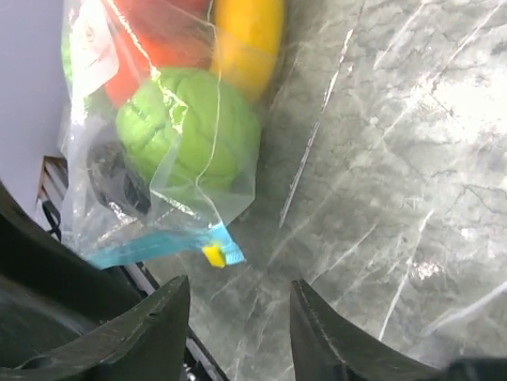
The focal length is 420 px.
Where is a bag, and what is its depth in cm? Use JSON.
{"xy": [171, 61], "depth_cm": 19.4}
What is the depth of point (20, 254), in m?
0.200
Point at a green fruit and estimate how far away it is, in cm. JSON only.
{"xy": [171, 120], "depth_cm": 18.9}
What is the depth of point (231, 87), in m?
0.206
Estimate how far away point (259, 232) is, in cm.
24.9
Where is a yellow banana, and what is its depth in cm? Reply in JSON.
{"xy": [249, 8], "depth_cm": 21.1}
